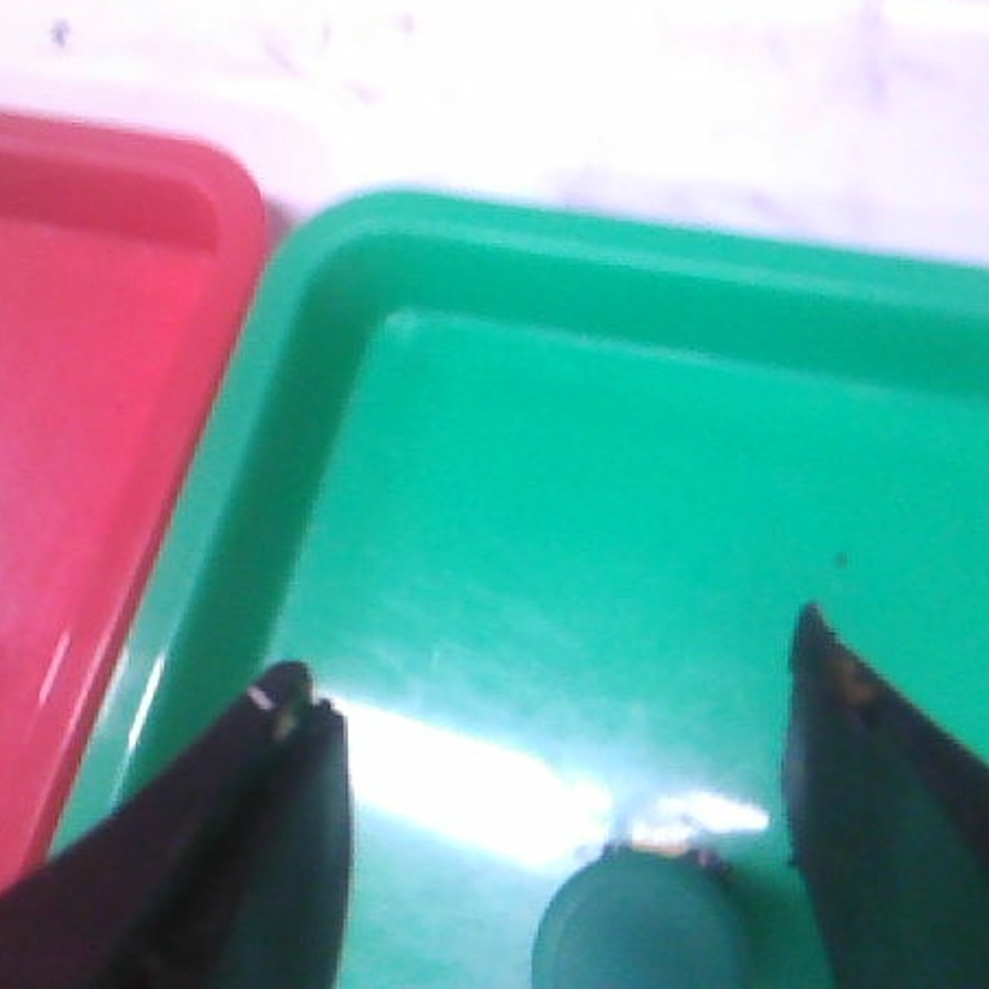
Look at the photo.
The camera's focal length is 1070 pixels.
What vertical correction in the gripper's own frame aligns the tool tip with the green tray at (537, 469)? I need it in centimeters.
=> You'd move 4.1 cm down.
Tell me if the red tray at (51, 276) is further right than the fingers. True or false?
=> False.
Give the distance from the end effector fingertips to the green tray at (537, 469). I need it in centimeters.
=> 18.0 cm, roughly.
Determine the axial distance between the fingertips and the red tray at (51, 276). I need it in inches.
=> About 9.7 in, forward only.
